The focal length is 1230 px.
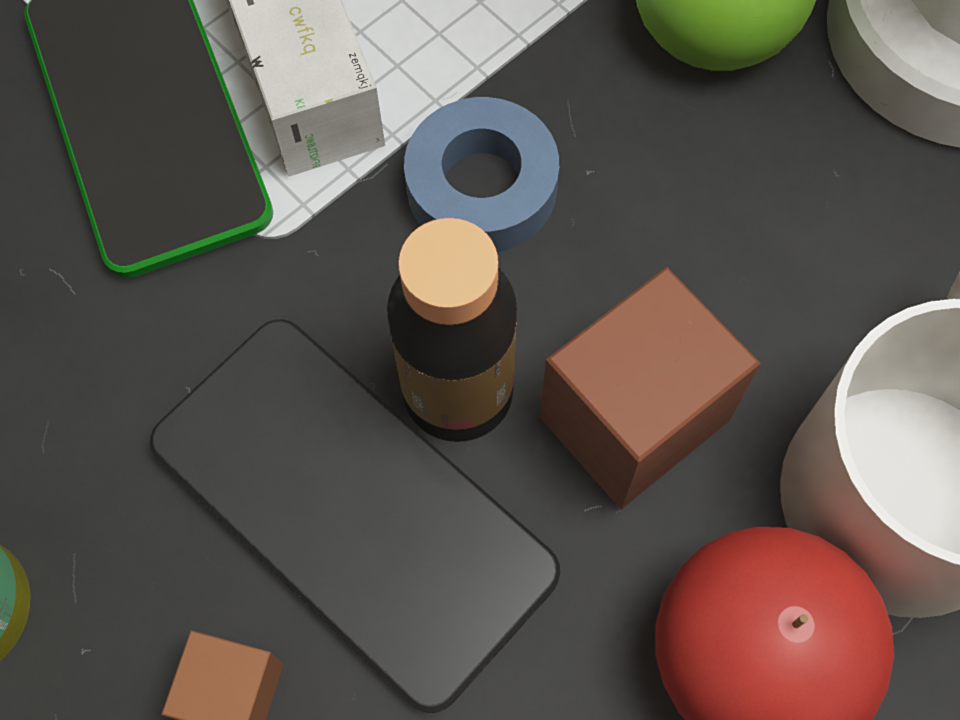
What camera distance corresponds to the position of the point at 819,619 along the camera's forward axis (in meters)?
0.372

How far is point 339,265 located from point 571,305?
3.72 inches

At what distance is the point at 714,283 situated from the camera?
0.491 meters

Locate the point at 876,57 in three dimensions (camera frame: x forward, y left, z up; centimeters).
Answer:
(49.4, -15.9, 12.1)

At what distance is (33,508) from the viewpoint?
1.507 feet

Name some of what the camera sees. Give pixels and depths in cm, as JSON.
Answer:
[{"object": "phone", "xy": [357, 513], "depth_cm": 44.9}]

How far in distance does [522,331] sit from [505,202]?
0.051 metres

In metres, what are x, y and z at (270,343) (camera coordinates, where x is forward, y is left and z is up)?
(0.475, 0.081, 0.006)

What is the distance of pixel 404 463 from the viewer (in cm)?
45.6

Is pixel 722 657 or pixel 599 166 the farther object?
pixel 599 166

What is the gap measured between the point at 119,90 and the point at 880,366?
32.5 centimetres

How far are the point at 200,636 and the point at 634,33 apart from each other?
31.0 cm

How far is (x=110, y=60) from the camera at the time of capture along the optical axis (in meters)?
0.521

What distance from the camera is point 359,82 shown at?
47.4 cm

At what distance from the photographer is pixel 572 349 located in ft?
1.361

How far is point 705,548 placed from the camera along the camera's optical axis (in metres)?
0.404

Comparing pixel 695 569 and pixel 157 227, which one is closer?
pixel 695 569

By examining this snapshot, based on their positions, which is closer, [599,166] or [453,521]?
[453,521]
